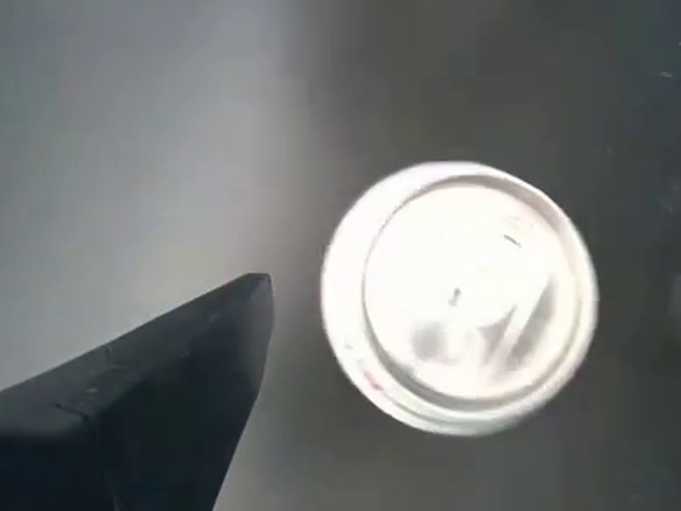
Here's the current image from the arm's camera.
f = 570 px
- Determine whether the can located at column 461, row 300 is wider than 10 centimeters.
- no
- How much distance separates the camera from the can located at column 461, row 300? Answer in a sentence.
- From where the picture was taken, the can located at column 461, row 300 is about 5.0 inches away.
